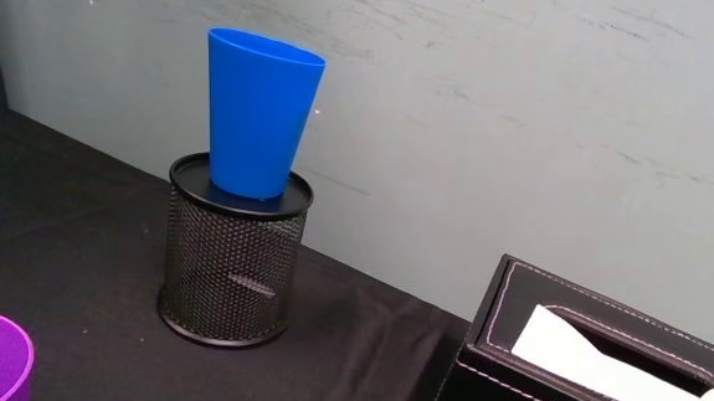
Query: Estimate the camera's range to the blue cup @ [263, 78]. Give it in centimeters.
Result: 24.4 centimeters.
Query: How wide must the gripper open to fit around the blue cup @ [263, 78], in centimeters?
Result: 5.0 centimeters.
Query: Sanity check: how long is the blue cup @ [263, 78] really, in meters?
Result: 0.094 meters.
